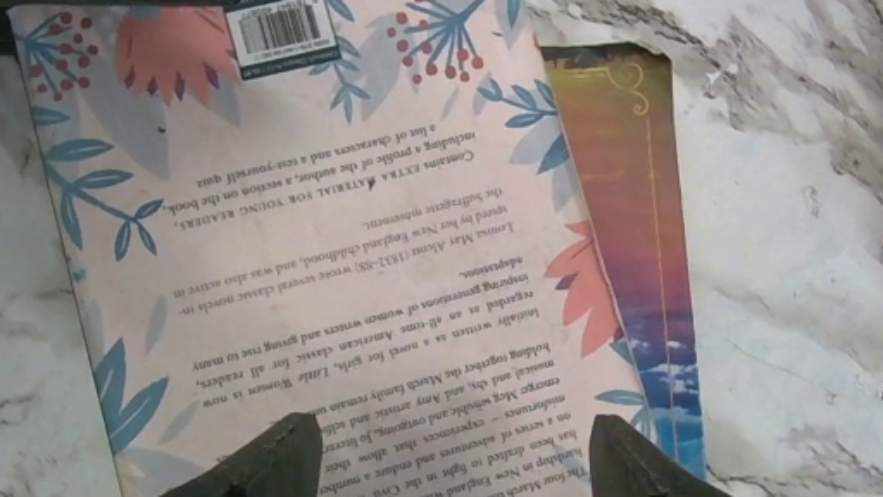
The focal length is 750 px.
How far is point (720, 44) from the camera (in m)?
0.293
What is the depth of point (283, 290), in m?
0.183
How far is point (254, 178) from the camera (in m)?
0.186
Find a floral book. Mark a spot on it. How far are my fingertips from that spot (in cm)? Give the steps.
Where the fingertips would meet: pixel (450, 429), depth ≈ 14.9 cm
Floral book: pixel (314, 185), depth ≈ 18.8 cm
Forward = object depth − fingertip depth = 18.8 − 14.9 = 3.9 cm
Right of the fingertips ≈ -3.6 cm
Down from the fingertips ≈ -5.6 cm
Distance = √(forward² + right² + down²) = √(3.9² + (-3.6)² + (-5.6)²) = 7.7 cm
